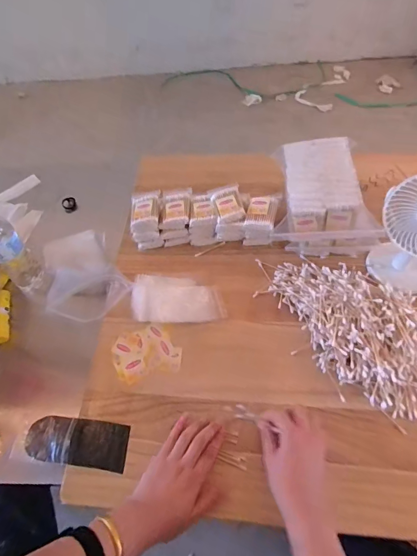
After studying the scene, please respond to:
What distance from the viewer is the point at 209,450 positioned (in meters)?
0.529

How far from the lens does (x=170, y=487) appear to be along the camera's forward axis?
0.502 meters

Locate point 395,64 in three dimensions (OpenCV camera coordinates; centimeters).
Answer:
(116.7, -134.3, 211.3)

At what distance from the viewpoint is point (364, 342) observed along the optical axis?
0.563 meters

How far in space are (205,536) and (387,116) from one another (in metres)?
1.970

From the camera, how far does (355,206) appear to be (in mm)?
607

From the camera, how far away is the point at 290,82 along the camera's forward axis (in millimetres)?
1970

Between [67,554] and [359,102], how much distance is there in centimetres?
217.6

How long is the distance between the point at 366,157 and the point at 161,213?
2.025ft

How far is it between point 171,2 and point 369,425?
248.8 cm

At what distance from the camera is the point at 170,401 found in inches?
23.61

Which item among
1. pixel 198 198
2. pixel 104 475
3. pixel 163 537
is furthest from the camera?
pixel 198 198

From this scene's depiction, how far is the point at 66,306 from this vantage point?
65.4 centimetres

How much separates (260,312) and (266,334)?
0.042 metres

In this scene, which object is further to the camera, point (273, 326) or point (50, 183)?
point (50, 183)

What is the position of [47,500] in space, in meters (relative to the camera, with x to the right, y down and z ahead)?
(-0.311, 0.423, 0.693)

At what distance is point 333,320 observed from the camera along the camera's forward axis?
0.583m

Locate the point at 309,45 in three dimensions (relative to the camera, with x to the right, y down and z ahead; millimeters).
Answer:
(664, -1530, 2171)

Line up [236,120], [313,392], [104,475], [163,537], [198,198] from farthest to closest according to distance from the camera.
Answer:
[236,120]
[198,198]
[313,392]
[104,475]
[163,537]

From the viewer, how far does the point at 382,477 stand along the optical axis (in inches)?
21.43

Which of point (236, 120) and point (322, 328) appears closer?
point (322, 328)

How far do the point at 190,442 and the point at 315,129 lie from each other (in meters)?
1.697

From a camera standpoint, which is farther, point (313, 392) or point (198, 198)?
point (198, 198)
